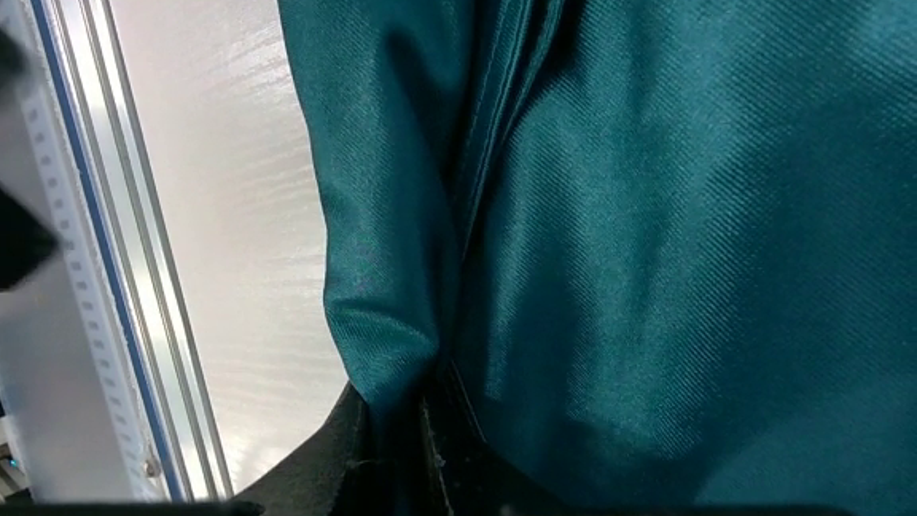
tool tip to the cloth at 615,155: 7.5 cm.
